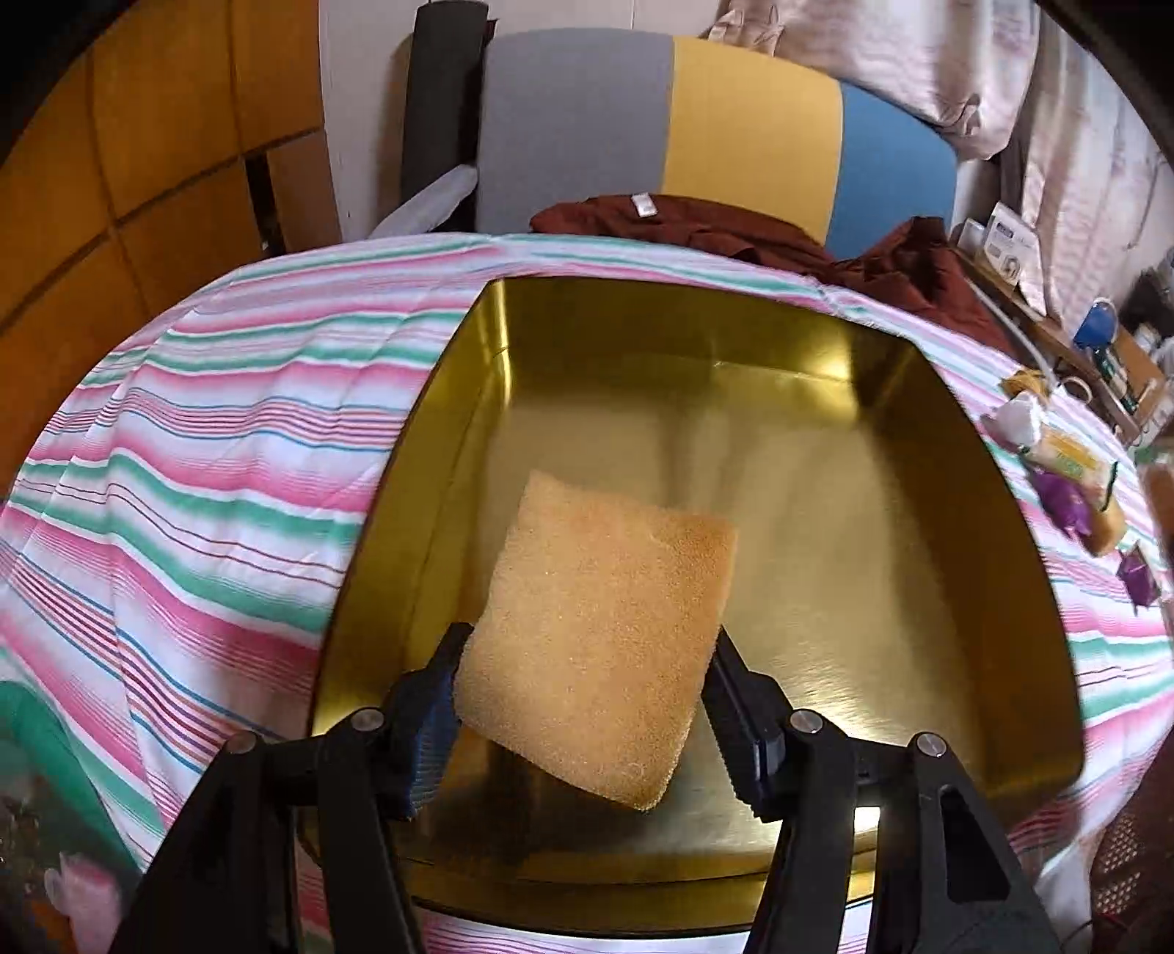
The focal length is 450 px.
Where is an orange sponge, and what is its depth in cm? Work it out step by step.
Location: (585, 660)
Endpoints: (488, 598), (704, 672)
Size in the image = √((704 - 488)² + (672 - 598)²) = 228 px
Actual size ≈ 5.1 cm
Distance = focal length · actual size / size in the image = 450 · 5.1 / 228 = 10.1 cm
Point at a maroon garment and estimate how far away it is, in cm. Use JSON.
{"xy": [910, 269], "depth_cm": 64.4}
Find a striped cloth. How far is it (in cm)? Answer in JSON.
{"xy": [197, 568], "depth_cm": 16.5}
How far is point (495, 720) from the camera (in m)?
0.088
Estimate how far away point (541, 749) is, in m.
0.086
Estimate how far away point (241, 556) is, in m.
0.172
